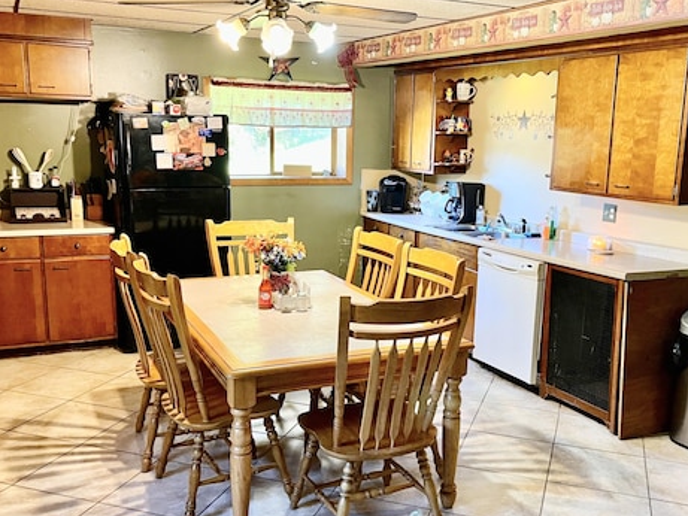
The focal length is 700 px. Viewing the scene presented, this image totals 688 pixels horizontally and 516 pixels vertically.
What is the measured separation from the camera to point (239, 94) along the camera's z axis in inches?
213

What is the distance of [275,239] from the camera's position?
313 cm

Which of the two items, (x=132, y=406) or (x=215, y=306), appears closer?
(x=215, y=306)

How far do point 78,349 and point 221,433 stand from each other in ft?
7.65

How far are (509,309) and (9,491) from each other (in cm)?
278

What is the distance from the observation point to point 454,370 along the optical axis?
269 cm

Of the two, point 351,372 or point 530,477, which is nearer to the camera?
point 351,372

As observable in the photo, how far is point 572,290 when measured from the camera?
3.79 metres

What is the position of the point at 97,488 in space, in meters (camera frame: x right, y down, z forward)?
(-1.05, 0.98, 2.99)

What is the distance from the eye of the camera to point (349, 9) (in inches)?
113

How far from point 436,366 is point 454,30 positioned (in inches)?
109

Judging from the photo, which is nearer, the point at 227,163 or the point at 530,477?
the point at 530,477

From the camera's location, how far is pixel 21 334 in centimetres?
466

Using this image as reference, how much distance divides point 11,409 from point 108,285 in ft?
3.92

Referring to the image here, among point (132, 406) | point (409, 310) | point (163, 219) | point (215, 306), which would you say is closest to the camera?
point (409, 310)

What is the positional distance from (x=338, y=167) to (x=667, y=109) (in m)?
3.03

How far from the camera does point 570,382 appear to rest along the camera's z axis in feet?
12.7

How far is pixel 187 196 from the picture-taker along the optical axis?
481 cm

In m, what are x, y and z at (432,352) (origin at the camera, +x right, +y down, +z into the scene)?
(0.30, 0.32, 2.38)

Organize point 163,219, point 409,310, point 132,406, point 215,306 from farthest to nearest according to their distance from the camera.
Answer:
1. point 163,219
2. point 132,406
3. point 215,306
4. point 409,310

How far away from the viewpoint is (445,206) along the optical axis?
17.7 ft

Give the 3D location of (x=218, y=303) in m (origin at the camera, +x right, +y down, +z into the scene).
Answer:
(-0.56, 0.20, 3.14)

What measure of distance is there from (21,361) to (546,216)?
3.60 meters
